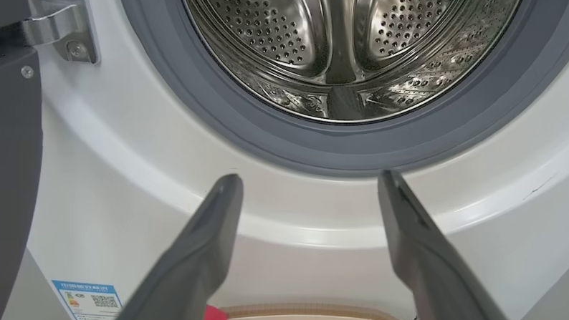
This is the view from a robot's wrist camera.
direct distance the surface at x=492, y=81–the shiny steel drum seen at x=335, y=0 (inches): 12
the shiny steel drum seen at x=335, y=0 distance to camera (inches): 19
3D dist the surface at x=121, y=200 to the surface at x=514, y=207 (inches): 13
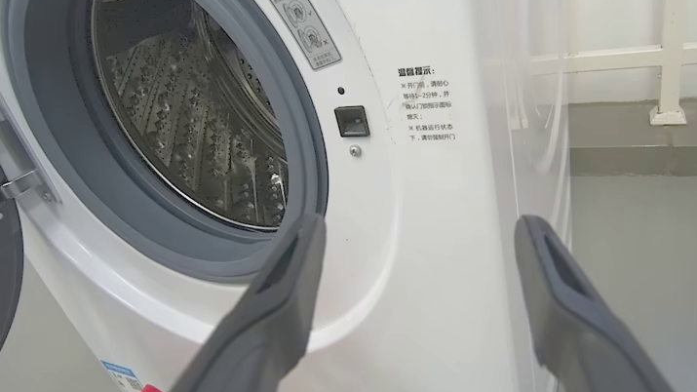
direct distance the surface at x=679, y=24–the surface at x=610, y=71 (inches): 6
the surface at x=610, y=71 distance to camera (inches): 34
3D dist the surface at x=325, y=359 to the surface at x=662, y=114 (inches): 32
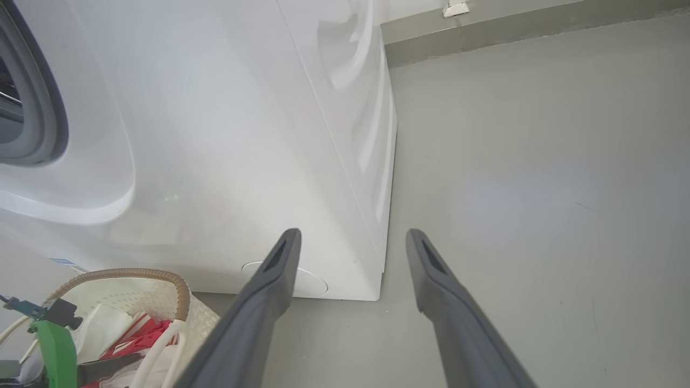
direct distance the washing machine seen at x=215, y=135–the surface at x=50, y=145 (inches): 7
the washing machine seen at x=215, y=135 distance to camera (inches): 6
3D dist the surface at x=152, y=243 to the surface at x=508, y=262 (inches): 16
